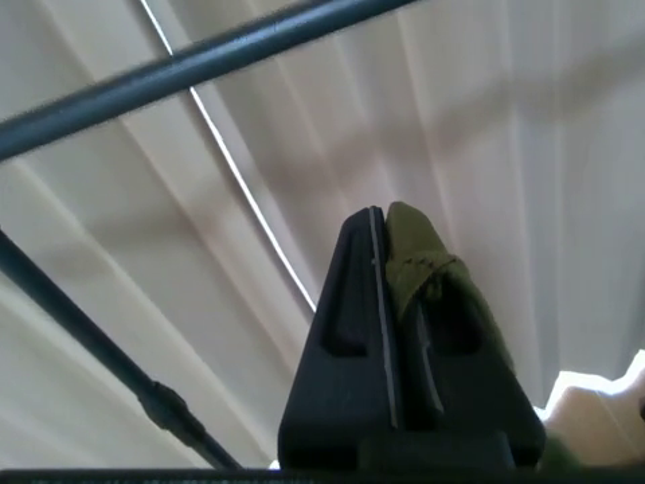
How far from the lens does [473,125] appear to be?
60.1 cm

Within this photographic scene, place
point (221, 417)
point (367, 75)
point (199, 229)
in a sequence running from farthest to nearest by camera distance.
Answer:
point (221, 417) → point (199, 229) → point (367, 75)

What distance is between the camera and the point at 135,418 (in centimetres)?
96.3

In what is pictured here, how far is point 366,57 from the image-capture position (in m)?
0.523

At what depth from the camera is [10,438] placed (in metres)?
0.940

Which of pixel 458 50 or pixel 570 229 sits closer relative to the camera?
pixel 458 50

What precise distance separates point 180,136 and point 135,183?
103mm

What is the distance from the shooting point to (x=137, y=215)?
0.630 metres

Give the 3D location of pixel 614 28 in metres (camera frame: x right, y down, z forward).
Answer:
(0.372, -0.272, 0.534)

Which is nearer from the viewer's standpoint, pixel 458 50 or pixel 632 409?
pixel 458 50

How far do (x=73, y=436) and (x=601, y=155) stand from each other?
3.752 ft

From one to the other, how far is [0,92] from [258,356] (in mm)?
577

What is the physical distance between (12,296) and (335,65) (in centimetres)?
62.6

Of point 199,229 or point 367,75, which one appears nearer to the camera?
point 367,75

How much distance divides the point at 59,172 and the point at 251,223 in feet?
0.811

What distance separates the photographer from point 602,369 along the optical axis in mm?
998

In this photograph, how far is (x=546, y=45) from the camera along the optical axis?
0.540 m

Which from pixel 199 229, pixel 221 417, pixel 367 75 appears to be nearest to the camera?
pixel 367 75

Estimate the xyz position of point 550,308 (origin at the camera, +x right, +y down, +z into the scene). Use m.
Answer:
(0.454, 0.133, 0.850)

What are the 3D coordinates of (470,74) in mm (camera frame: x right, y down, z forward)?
(191, -217, 556)

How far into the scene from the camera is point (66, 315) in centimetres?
35.7

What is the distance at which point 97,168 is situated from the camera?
0.582 metres

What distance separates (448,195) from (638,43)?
1.031ft
